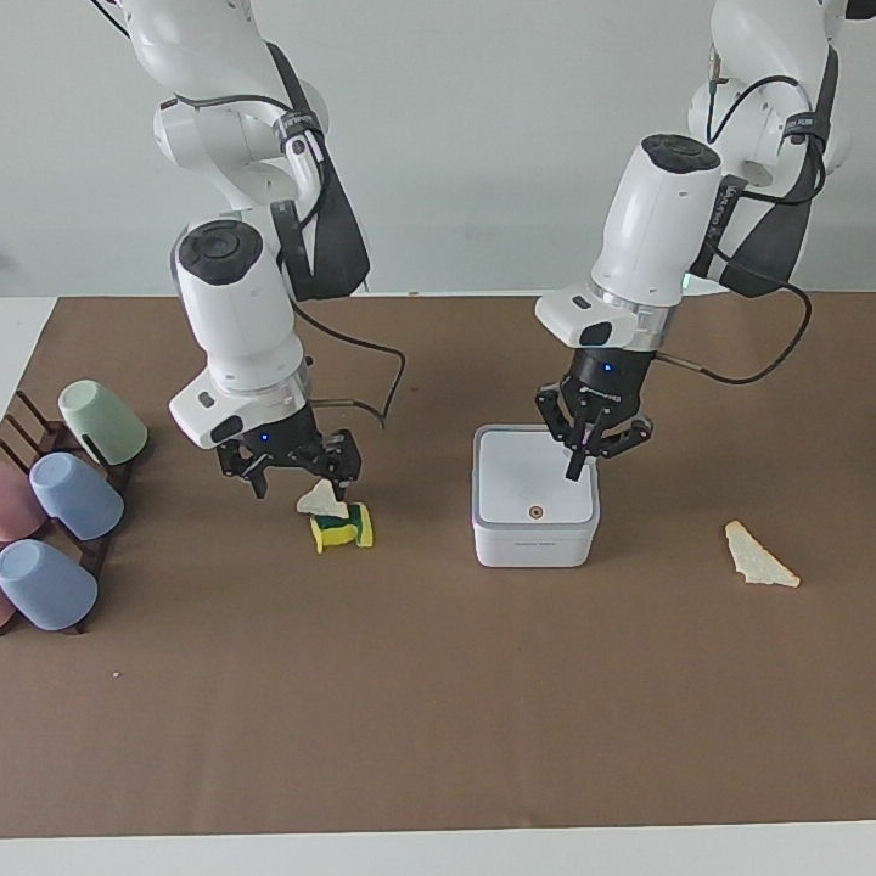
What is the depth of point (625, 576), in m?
0.953
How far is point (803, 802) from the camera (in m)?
0.797
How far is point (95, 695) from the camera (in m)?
0.854
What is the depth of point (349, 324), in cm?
120.8
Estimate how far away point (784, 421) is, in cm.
109.7
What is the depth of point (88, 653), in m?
0.880
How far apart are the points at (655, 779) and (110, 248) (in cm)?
183.1
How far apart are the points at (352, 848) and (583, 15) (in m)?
1.493
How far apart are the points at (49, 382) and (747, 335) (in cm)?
107.3
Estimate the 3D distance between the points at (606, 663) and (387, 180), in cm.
132.2
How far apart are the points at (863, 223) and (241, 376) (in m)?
1.793
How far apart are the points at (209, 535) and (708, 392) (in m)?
0.737
